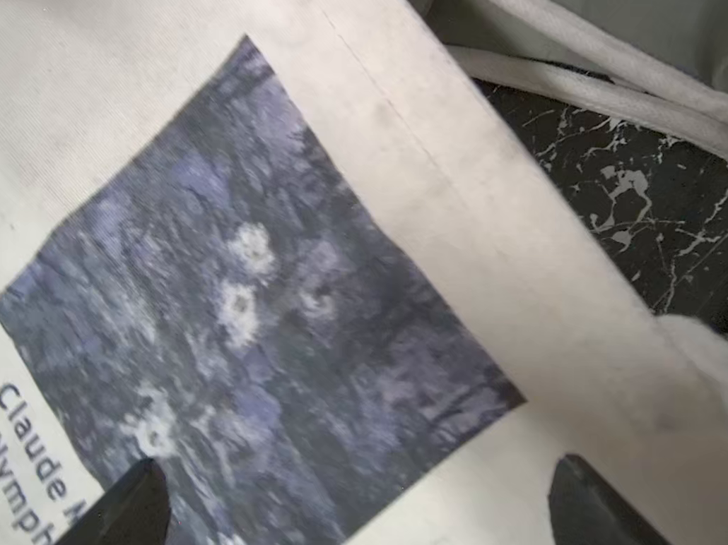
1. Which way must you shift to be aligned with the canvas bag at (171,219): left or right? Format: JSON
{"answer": "left"}
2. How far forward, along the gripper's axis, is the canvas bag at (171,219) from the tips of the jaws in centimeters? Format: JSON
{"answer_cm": 9.1}
